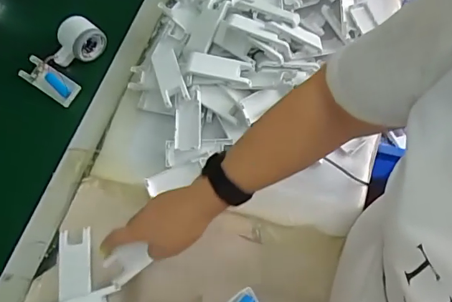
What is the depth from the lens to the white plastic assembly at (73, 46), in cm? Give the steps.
Edge pixels: (92, 23), (42, 92)
Physical size parallel to the image plane ~ 13.6 cm
Size in pixels = sqrt((92 - 42)**2 + (92 - 23)**2) = 85 px
Focal length ~ 430 px
Distance from the camera = focal length * physical size / size in pixels = 430 * 13.6 / 85 = 68.8 cm
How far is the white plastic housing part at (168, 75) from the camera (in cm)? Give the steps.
Edge pixels: (153, 50), (172, 106)
Physical size parallel to the image plane ~ 9.2 cm
Size in pixels = sqrt((172 - 153)**2 + (106 - 50)**2) = 59 px
Distance from the camera = focal length * physical size / size in pixels = 430 * 9.2 / 59 = 67.1 cm
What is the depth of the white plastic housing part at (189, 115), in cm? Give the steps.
Edge pixels: (192, 89), (192, 149)
Physical size parallel to the image plane ~ 9.0 cm
Size in pixels = 149 - 89 = 60 px
Distance from the camera = focal length * physical size / size in pixels = 430 * 9.0 / 60 = 64.5 cm
